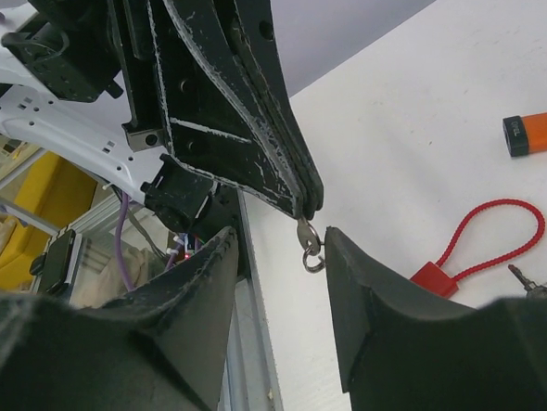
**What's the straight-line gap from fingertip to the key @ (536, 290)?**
26.6cm

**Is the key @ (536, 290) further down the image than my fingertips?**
yes

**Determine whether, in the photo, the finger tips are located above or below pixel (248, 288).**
above

